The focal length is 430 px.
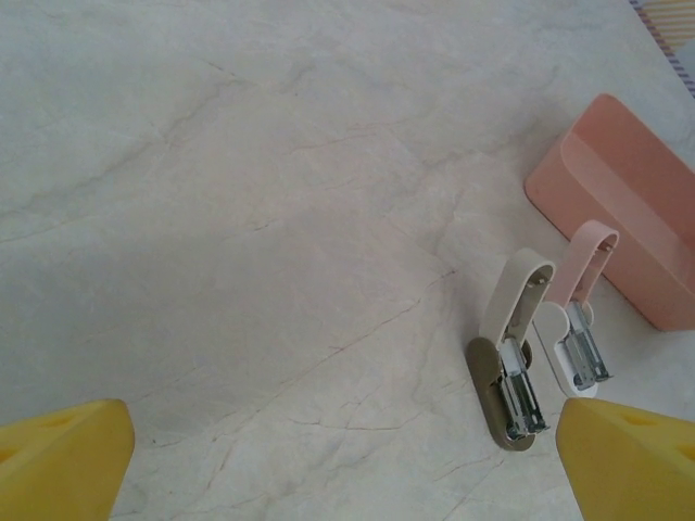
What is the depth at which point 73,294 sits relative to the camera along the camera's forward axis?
19.1 centimetres

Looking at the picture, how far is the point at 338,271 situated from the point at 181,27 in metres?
0.188

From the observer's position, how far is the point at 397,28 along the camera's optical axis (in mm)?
357

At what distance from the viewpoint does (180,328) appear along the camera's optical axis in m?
0.203

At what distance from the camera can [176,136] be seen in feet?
0.791

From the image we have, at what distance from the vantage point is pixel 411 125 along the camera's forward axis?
31.7cm

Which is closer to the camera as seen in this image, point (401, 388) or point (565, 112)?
point (401, 388)

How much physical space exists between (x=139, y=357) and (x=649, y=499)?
0.187 m

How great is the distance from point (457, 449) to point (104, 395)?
0.178 meters

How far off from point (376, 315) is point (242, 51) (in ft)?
0.643

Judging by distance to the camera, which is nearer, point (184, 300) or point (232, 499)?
point (232, 499)

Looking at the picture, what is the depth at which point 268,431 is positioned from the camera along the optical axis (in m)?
0.200

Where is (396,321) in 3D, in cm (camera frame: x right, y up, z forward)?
(3.2, -3.5, 24.8)

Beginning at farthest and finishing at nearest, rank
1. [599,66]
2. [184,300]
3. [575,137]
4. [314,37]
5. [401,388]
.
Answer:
[599,66] > [575,137] > [314,37] > [401,388] > [184,300]

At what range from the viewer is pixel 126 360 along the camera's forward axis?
189mm

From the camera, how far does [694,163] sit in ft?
1.528

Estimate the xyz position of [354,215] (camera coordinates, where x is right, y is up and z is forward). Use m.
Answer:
(0.008, 0.029, 0.266)
